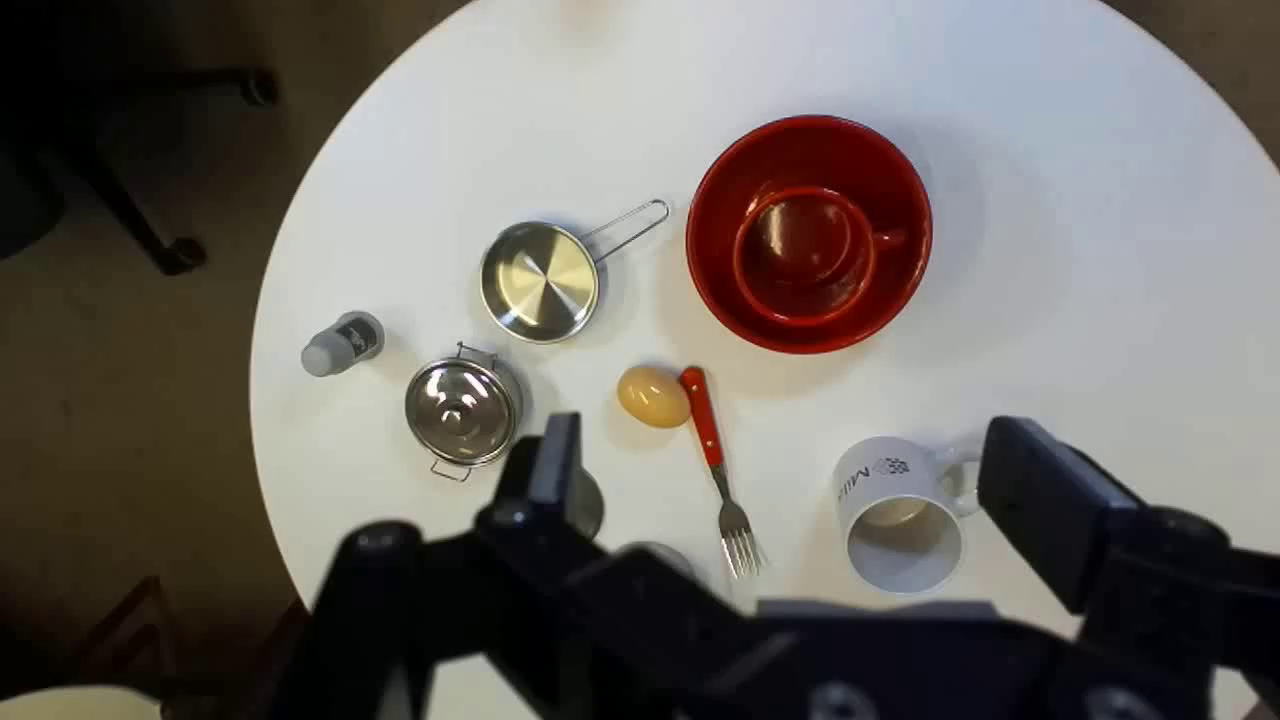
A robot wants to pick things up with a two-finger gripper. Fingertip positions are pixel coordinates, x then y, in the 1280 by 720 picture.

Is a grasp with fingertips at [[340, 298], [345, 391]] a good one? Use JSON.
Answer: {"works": true}

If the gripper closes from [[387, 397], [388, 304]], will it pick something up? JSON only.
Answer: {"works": false, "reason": "misses"}

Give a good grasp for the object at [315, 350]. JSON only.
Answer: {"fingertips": [[328, 315], [362, 373]]}

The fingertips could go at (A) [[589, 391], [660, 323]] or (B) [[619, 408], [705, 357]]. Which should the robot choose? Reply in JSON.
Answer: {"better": "B", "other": "slips"}

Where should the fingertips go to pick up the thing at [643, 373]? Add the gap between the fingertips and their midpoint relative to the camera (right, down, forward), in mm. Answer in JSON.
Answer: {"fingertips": [[604, 406], [687, 347]], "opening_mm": 88, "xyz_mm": [2, 12, 599]}

